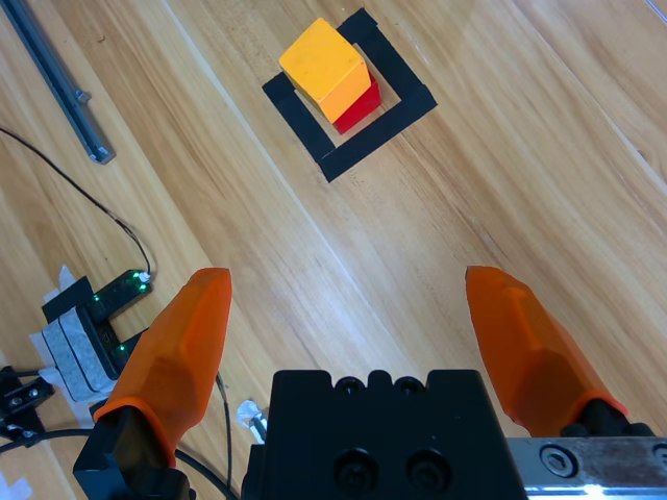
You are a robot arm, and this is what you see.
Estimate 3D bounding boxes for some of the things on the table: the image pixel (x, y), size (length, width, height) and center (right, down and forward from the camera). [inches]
1. black electronic device: [95, 311], [4.1, 3.4, 0.7], [-8.1, 1.8, 13.8] in

